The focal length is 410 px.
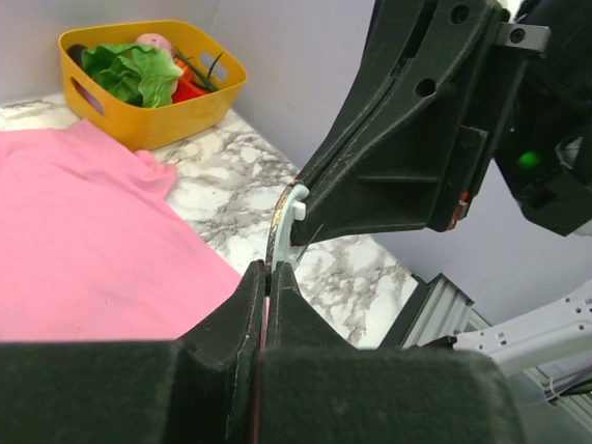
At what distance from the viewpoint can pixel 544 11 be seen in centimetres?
22.3

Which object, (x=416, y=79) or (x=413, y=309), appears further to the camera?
(x=413, y=309)

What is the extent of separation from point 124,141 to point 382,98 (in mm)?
597

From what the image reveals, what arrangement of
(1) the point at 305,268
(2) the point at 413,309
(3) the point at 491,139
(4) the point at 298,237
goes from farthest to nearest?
1. (2) the point at 413,309
2. (1) the point at 305,268
3. (3) the point at 491,139
4. (4) the point at 298,237

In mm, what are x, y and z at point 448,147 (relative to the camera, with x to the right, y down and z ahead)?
(69, -34, 184)

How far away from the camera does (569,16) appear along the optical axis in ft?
0.699

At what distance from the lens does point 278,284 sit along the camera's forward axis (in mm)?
118

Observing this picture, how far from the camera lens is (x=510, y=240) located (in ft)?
2.529

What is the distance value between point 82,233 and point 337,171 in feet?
1.700

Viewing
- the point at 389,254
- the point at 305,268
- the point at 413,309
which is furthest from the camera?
the point at 389,254

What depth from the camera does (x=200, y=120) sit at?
0.774 m

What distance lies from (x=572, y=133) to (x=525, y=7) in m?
0.081

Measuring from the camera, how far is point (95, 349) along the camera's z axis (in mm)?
34

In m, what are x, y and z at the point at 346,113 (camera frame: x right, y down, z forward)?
(0.022, -0.047, 0.174)

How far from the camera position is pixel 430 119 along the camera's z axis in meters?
0.186

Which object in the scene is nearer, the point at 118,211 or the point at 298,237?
the point at 298,237

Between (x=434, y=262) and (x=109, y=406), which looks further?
(x=434, y=262)

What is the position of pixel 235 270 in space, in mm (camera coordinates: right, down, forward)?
(-97, 77, 652)

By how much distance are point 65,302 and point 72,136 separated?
0.295 m

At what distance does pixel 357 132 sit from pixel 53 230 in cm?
52.6

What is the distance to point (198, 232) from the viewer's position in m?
0.663

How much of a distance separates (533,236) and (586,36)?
2.024ft

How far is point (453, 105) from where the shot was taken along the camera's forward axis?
17.9cm
